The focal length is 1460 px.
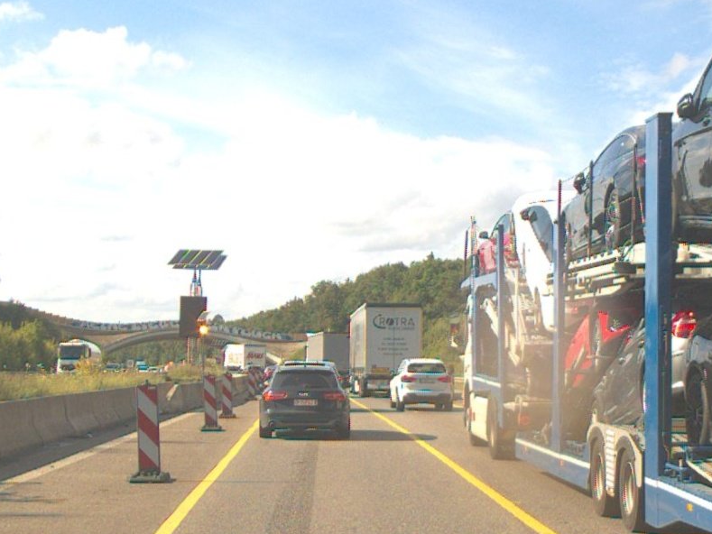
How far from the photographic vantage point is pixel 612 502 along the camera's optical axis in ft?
47.2

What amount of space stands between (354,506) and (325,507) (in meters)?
0.31

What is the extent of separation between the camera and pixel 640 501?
13.1m

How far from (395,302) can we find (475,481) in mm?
46386

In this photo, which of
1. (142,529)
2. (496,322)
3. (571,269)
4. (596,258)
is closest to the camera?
(142,529)

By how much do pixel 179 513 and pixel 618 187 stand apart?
562cm

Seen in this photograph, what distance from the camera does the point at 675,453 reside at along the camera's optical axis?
11.8m

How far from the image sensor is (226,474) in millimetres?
19890

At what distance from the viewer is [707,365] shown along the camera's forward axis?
12202 mm

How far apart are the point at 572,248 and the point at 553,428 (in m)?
2.70

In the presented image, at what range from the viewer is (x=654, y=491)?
1261 cm

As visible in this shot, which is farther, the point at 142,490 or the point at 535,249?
the point at 535,249

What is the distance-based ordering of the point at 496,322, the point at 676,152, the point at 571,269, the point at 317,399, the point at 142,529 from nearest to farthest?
1. the point at 676,152
2. the point at 142,529
3. the point at 571,269
4. the point at 496,322
5. the point at 317,399

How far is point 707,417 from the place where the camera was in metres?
11.9

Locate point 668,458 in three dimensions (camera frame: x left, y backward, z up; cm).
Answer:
(-259, -1197, -151)

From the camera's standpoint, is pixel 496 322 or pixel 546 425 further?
pixel 496 322

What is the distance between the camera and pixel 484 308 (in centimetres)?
2543

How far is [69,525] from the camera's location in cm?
1362

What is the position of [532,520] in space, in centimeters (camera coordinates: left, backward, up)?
(-171, -1399, -234)

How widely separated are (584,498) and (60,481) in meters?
6.80

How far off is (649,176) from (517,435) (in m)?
9.50

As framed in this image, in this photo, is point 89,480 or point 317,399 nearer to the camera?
point 89,480

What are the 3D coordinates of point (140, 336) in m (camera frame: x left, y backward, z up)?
(2.78, -18.82, -0.87)
